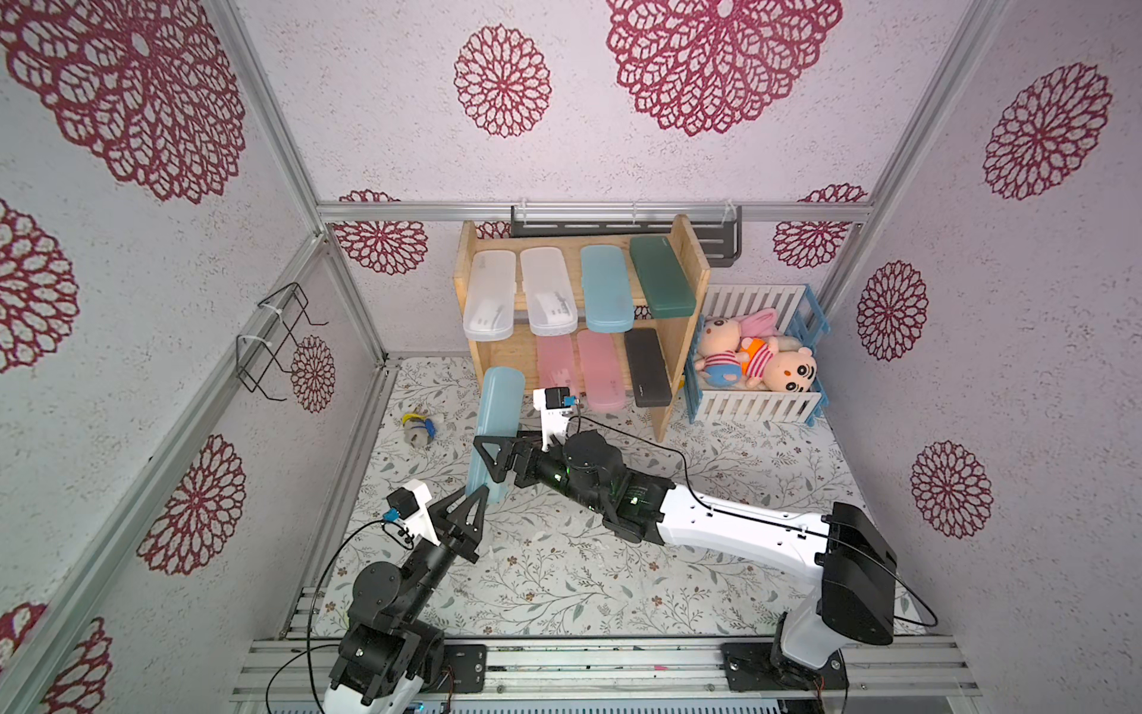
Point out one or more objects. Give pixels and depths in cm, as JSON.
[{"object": "black pencil case", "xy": [649, 374], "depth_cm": 89.6}, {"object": "small toy figure", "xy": [419, 431], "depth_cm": 101.8}]
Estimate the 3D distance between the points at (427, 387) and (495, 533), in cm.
45.8
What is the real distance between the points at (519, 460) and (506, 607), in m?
0.371
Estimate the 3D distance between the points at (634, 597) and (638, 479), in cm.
36.9
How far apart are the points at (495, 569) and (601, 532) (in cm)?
22.4
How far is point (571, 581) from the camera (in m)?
0.854
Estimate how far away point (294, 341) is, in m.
0.849
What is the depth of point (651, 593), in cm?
84.0
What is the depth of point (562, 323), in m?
0.665
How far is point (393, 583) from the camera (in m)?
0.527
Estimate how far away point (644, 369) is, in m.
0.892
